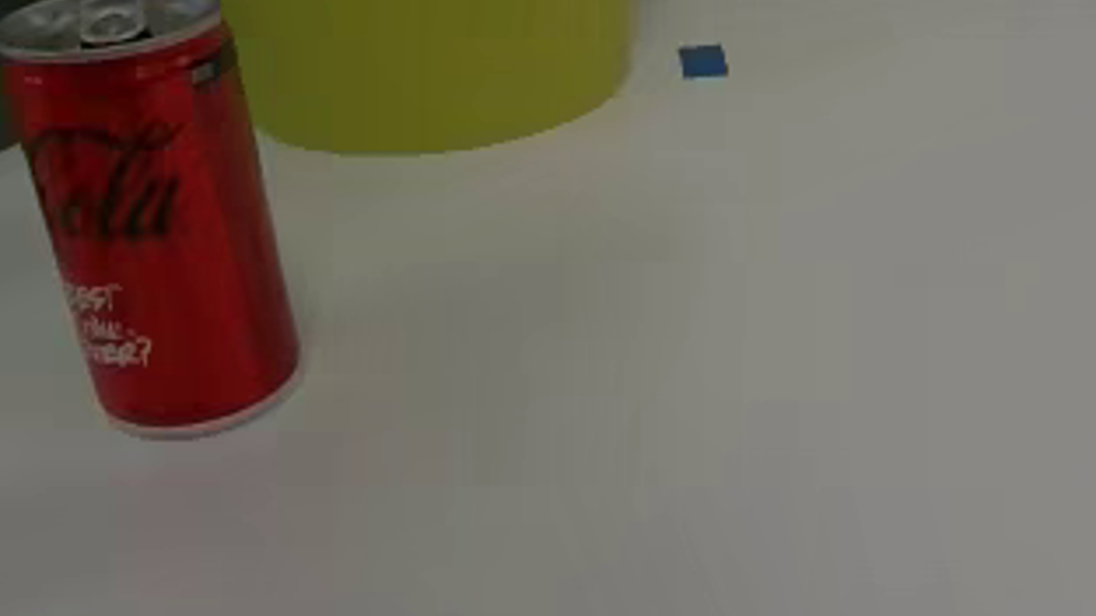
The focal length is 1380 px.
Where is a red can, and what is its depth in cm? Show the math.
Location: (138, 141)
Edge pixels: (50, 231), (262, 185)
Span in the image = √((262 − 50)² + (231 − 185)²) = 217 px
Actual span ≈ 4.9 cm
Distance = focal length × actual span / span in the image = 1380 × 4.9 / 217 = 31.2 cm
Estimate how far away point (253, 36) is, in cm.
50.2
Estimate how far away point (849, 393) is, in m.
0.36
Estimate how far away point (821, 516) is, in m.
0.32
